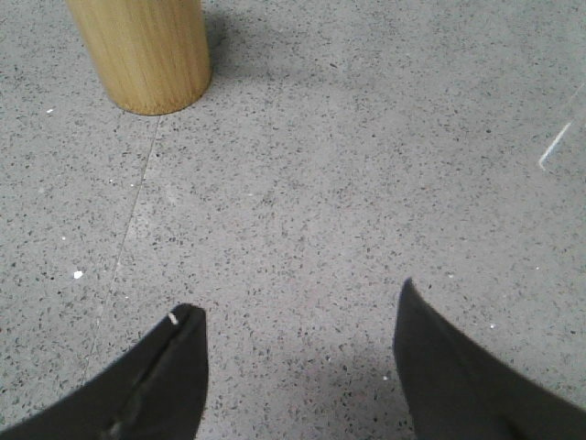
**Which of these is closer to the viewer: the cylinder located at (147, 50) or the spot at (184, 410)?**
The spot at (184, 410)

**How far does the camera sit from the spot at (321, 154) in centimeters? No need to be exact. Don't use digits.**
Thirty-one centimetres

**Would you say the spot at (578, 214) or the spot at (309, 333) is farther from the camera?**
The spot at (578, 214)

